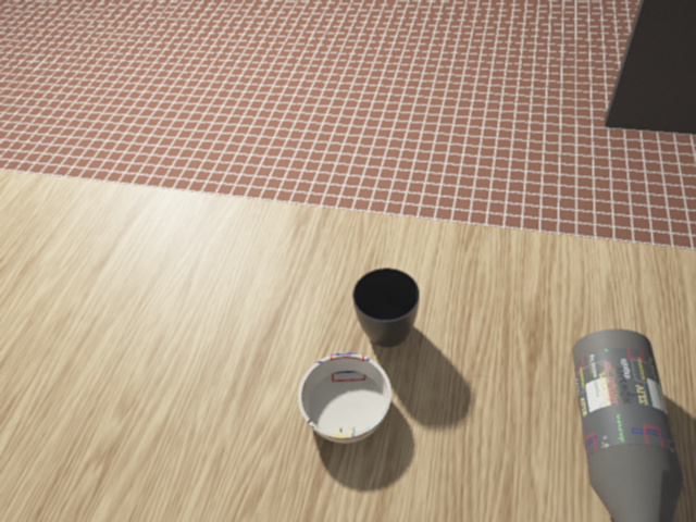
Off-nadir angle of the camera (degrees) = 40 degrees
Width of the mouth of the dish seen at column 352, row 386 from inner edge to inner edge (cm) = 6 centimetres
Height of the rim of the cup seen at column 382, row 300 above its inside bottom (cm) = 4 centimetres
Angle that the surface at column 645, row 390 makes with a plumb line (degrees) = 73 degrees
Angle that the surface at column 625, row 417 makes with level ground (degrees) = 16 degrees
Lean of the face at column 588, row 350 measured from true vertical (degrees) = 38 degrees
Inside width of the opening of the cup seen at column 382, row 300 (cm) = 5 centimetres
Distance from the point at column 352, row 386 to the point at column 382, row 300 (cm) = 8 centimetres
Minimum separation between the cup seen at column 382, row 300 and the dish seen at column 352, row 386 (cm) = 2 centimetres
